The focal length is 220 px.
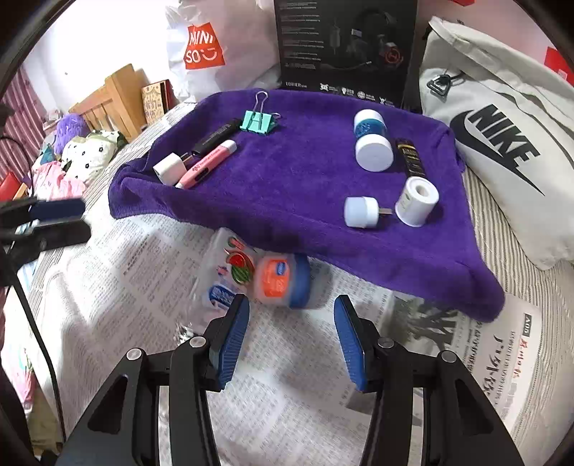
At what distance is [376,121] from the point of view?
190 millimetres

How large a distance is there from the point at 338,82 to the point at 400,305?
0.330 m

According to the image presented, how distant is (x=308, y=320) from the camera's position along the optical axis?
0.139m

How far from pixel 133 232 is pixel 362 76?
0.369 meters

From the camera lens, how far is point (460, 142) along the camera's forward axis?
0.626 ft

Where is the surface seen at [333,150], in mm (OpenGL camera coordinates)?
(45, 101, -218)

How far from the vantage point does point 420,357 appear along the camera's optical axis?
0.068 m

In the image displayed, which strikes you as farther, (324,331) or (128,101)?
(128,101)

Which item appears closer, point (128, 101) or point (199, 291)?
point (199, 291)

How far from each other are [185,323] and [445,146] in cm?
28.3

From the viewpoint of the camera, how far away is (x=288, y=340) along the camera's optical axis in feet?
0.437

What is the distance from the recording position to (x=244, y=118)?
0.247 meters

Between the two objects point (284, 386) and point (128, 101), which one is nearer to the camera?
point (284, 386)

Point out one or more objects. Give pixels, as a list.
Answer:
- clear bottle [266,276]

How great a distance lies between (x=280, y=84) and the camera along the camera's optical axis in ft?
1.071

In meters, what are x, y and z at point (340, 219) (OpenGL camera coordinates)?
(0.039, 0.019, -0.172)

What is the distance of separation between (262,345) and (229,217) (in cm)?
9.0

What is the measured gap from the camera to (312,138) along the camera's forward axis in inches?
9.09
